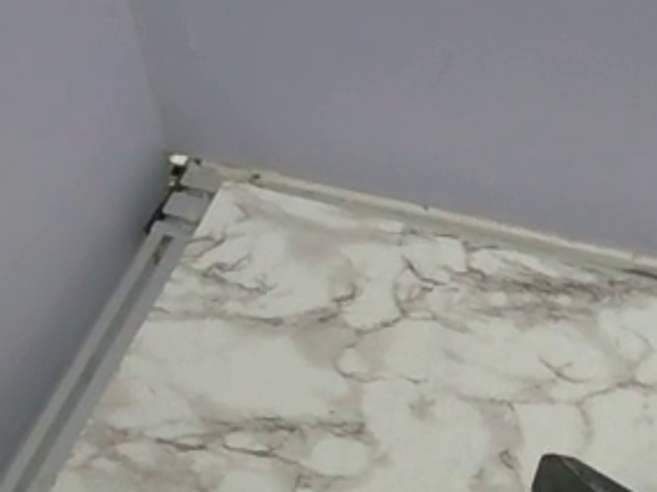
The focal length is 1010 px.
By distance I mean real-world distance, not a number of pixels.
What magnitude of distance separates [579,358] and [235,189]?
27.0 centimetres

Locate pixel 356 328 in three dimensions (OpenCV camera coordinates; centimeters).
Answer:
(1.7, 5.4, 64.9)

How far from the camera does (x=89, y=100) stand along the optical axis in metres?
0.649

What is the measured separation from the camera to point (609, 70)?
0.580m

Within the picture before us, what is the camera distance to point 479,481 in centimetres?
57.4

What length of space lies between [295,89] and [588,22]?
0.203 meters

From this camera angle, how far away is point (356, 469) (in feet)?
1.907

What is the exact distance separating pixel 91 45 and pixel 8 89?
9.2 cm

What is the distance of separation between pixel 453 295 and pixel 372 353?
70 mm

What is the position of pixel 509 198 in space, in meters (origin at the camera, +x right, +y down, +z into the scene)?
(0.121, -0.030, 0.688)

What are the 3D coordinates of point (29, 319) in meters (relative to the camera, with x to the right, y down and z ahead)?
(-0.191, 0.047, 0.630)

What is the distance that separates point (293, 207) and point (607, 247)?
21.6 centimetres

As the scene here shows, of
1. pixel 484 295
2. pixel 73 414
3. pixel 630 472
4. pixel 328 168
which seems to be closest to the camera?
pixel 630 472

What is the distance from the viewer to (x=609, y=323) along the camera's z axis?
64.4 cm

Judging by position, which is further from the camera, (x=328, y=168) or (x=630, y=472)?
(x=328, y=168)

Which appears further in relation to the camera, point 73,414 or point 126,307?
point 126,307

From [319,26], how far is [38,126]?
18.1 centimetres

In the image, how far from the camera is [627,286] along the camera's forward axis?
662mm

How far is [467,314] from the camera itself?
651 mm

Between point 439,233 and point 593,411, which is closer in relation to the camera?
point 593,411

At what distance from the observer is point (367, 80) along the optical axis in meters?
0.653

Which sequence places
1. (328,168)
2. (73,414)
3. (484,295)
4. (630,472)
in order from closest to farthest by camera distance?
(630,472), (73,414), (484,295), (328,168)

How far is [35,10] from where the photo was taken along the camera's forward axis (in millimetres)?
571
